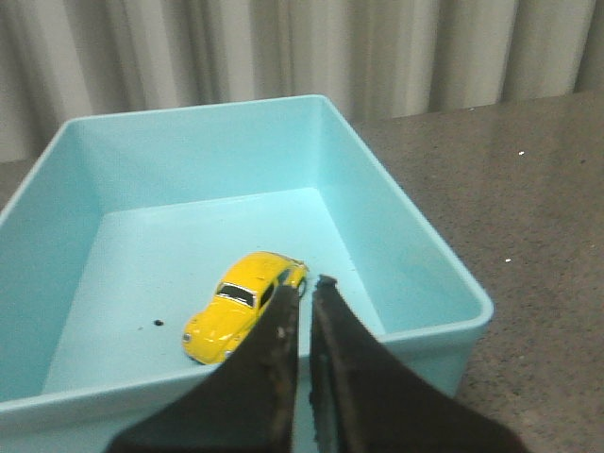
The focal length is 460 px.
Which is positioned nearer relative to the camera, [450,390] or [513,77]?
[450,390]

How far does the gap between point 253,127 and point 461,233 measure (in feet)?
0.702

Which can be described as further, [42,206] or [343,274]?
[343,274]

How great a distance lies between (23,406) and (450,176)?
1.454ft

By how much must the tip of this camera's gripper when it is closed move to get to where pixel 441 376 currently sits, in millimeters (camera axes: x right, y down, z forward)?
(61, 40, 87)

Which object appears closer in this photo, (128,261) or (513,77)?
(128,261)

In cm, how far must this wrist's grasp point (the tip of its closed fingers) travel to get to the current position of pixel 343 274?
25.4

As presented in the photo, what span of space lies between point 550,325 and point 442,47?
1.488ft

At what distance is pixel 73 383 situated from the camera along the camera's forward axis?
11.13 inches

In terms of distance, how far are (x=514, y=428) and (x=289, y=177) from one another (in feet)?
0.956

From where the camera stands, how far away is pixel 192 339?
282 millimetres

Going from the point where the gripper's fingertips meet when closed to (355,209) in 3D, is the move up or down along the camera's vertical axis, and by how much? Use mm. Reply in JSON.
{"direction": "up", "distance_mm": 31}

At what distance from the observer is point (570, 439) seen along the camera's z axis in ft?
0.827

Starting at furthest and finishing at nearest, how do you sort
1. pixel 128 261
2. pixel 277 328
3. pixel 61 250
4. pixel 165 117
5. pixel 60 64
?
pixel 60 64 → pixel 165 117 → pixel 128 261 → pixel 61 250 → pixel 277 328

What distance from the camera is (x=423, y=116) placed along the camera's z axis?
66.9 centimetres

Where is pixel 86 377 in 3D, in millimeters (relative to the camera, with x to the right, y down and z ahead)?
(-132, 104, 288)

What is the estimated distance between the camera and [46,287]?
30.5 cm

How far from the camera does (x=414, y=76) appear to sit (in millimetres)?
665

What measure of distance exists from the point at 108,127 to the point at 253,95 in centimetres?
25.8

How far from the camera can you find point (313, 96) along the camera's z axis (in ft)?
1.428

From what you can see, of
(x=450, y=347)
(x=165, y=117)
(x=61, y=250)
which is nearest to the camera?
(x=450, y=347)

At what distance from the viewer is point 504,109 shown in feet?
2.227

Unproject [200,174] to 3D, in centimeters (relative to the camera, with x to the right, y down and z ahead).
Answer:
(-9.9, -3.3, 45.0)

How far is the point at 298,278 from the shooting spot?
12.79 inches

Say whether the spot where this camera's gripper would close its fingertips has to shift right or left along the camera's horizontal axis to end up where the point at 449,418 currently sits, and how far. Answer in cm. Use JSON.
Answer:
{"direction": "right", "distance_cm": 1.9}

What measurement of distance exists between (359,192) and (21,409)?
24.6cm

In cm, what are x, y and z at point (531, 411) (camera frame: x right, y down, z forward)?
(13.1, 11.6, 26.8)
